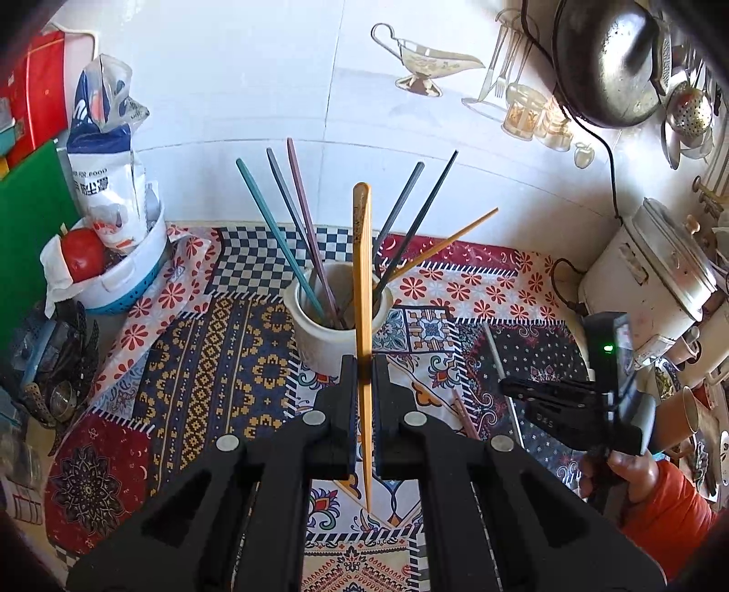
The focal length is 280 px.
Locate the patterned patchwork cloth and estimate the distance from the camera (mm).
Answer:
(219, 364), 279 mm

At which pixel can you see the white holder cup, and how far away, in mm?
[335, 332], 229 mm

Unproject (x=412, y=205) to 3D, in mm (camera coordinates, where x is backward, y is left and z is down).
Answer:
(-381, -67, -125)

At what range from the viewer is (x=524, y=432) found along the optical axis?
0.279 m

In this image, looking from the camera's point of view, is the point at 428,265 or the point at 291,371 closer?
the point at 291,371

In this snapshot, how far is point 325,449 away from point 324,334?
16.1 centimetres

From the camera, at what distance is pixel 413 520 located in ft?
0.673

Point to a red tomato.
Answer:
[84, 255]

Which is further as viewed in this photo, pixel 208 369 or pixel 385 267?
pixel 385 267

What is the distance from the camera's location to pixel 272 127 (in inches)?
11.00

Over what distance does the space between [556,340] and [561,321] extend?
52 millimetres

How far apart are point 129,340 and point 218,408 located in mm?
134

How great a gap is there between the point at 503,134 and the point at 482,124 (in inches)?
1.34

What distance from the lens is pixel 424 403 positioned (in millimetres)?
294

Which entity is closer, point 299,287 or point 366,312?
point 366,312

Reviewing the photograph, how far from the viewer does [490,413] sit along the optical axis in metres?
0.293

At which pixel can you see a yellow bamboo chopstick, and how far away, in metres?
(362, 282), 0.108 metres

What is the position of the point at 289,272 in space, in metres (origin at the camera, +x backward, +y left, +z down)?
(-0.384, 0.107, -0.030)

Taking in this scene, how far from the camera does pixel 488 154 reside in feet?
1.038

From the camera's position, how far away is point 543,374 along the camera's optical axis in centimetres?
34.0

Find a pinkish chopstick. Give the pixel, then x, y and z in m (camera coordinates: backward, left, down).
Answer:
[465, 416], at (-0.284, -0.115, 0.141)

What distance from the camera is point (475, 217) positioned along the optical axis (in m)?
0.397
